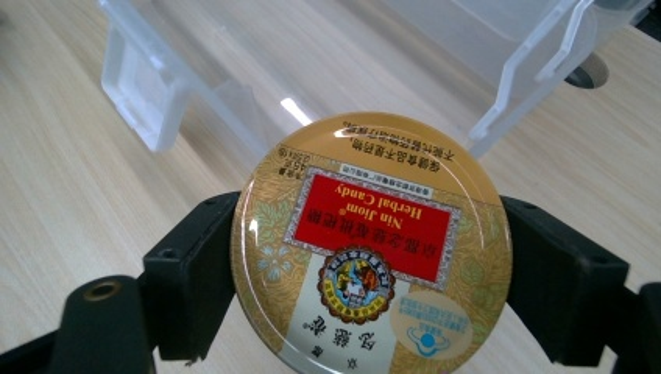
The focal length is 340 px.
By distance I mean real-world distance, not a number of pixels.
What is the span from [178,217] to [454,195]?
0.672ft

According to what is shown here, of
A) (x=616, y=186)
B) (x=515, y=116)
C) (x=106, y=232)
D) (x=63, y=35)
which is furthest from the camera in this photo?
(x=63, y=35)

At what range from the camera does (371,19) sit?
316 millimetres

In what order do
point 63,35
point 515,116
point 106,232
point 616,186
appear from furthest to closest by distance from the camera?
point 63,35
point 616,186
point 106,232
point 515,116

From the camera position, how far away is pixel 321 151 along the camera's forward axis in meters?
0.083

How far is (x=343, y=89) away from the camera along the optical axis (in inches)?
11.11

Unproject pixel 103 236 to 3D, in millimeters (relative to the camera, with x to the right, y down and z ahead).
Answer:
(-153, 33, 227)

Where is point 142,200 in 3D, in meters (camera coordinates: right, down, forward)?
(-0.132, 0.010, 0.238)

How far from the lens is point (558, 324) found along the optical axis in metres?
0.069

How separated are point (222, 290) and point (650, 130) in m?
0.360

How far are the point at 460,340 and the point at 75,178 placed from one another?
0.275m

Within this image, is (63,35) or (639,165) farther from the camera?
(63,35)

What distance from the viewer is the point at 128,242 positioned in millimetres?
226

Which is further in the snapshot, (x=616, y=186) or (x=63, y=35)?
(x=63, y=35)

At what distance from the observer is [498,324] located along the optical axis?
0.212 metres

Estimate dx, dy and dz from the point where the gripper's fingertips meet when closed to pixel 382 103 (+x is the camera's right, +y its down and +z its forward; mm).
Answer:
(34, -75, 166)

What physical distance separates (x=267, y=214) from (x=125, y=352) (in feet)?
0.129

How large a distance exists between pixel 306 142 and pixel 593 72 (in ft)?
1.112

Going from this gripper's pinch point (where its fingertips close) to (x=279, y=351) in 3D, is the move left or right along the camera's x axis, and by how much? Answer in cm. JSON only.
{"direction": "left", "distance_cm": 2.0}

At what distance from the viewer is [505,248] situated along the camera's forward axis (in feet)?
0.258

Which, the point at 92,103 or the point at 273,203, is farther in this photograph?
the point at 92,103

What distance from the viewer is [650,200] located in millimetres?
253

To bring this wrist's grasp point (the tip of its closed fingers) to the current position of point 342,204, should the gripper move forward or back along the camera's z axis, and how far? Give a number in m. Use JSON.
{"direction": "back", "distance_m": 0.033}

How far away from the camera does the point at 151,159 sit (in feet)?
0.824

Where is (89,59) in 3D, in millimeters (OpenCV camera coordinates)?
(-206, -109, 288)

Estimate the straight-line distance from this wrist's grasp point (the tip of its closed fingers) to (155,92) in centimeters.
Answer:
14.0

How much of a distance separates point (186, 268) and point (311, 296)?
0.090ft
